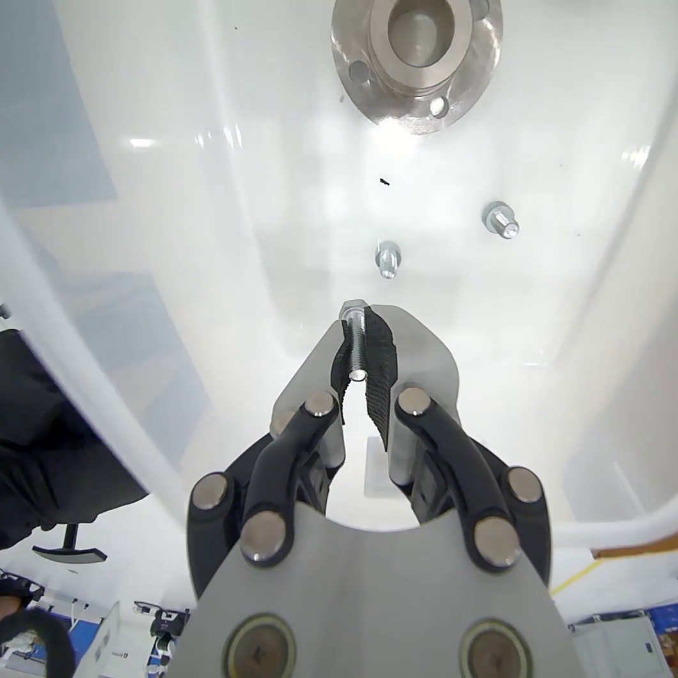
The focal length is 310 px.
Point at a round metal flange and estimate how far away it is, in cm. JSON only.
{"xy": [415, 64], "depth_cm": 9.0}
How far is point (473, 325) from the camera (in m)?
0.175
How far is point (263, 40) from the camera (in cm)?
10.2
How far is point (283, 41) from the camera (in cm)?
10.2
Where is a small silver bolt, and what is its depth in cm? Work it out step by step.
Position in the image: (389, 257)
Opposite edges: (388, 241), (388, 278)
Size in the image = 278 - 241 = 37 px
Actual size ~ 1.8 cm
Depth = focal length * actual size / size in the image = 310 * 1.8 / 37 = 15.1 cm
